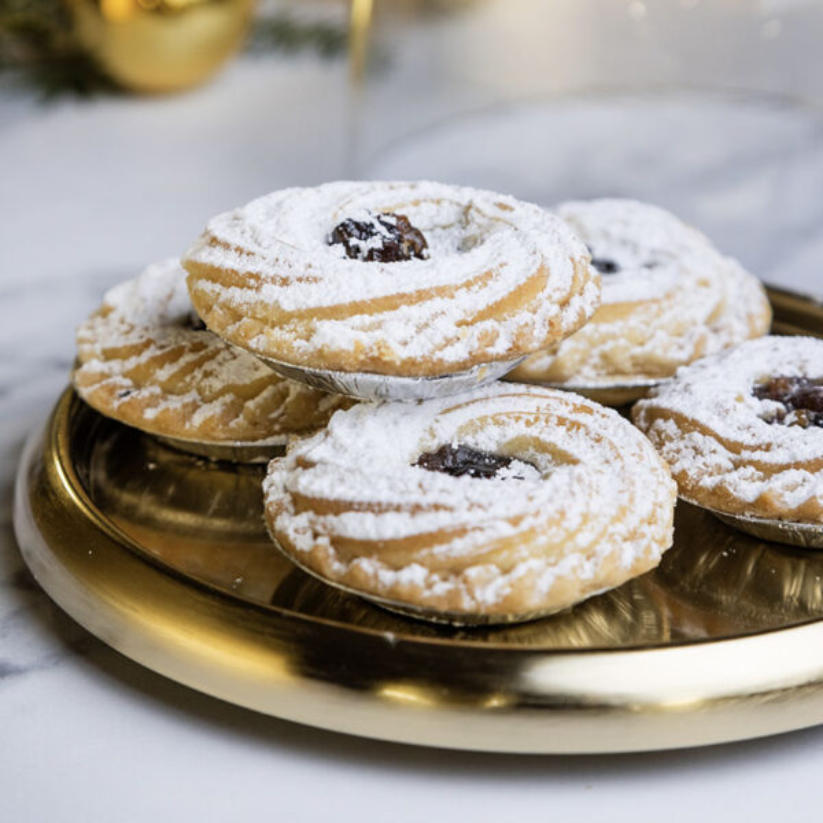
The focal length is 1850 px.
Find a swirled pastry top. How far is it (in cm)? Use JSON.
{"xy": [402, 302], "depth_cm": 32.6}
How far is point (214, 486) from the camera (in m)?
0.371
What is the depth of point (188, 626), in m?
0.311
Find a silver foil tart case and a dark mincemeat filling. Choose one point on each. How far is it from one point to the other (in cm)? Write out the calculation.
Silver foil tart case: at (394, 382), depth ≈ 32.8 cm
Dark mincemeat filling: at (467, 462), depth ≈ 33.3 cm
Gap in the image plane ≈ 1.9 cm
Depth gap = 33.3 − 32.8 = 0.5 cm
Straight-line distance = √(gap in the image plane² + depth gap²) = √(1.9² + 0.5²) = 2.0 cm
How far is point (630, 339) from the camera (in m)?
0.393
